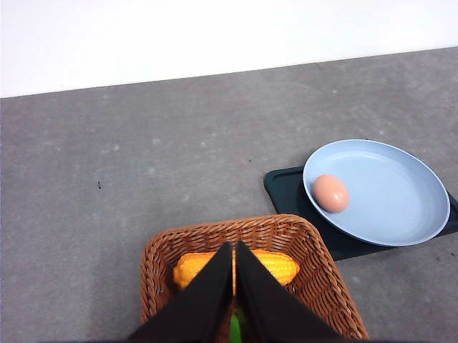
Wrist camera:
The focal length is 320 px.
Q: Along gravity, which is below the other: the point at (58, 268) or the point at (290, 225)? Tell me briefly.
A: The one that's lower is the point at (58, 268).
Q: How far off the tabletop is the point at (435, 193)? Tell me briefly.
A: Measured up from the tabletop, the point at (435, 193) is at 0.016 meters.
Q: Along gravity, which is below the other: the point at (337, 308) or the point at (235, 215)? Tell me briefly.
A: The one that's lower is the point at (235, 215).
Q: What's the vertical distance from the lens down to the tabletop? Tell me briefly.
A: The lens's height over the tabletop is 0.376 meters.
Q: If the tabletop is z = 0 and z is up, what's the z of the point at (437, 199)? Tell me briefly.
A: Measured up from the tabletop, the point at (437, 199) is at 0.017 meters.
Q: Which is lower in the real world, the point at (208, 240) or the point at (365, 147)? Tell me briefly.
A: Of the point at (208, 240) and the point at (365, 147), the point at (365, 147) is lower.
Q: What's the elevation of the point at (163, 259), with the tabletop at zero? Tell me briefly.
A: Relative to the tabletop, the height of the point at (163, 259) is 0.049 meters.
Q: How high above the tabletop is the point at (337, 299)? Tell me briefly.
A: The point at (337, 299) is 0.058 meters above the tabletop.
